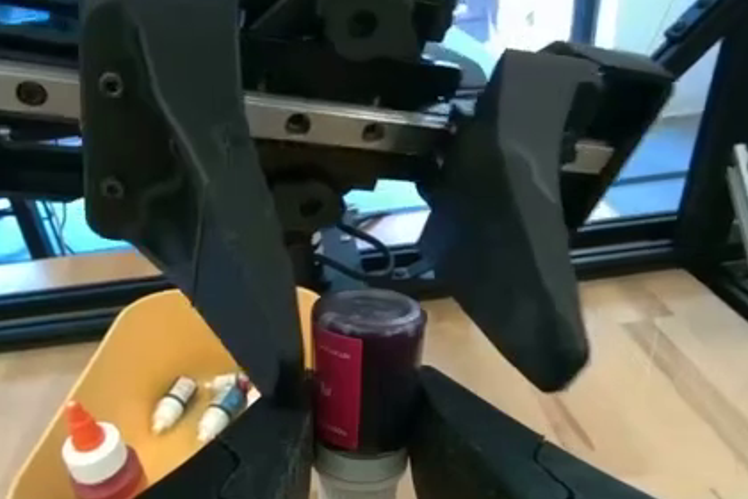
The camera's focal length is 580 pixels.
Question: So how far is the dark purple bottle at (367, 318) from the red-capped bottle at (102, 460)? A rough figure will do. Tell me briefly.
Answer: Best guess: 22 centimeters.

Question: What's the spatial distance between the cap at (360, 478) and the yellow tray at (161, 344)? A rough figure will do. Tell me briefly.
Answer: About 36 centimeters.

